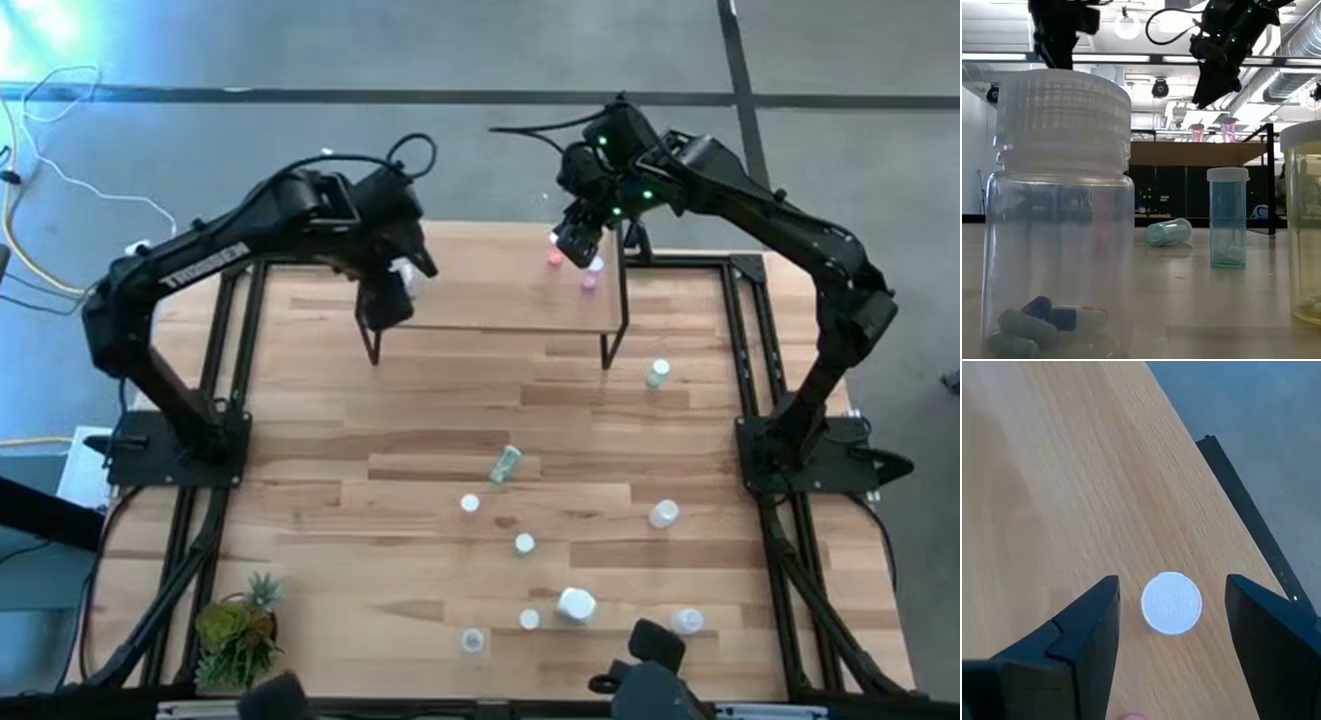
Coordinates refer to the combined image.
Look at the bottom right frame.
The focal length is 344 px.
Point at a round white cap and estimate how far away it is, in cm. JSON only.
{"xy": [1172, 602], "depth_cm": 14.5}
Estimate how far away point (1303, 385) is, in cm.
142.3
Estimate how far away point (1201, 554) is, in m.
0.215
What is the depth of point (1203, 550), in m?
0.216
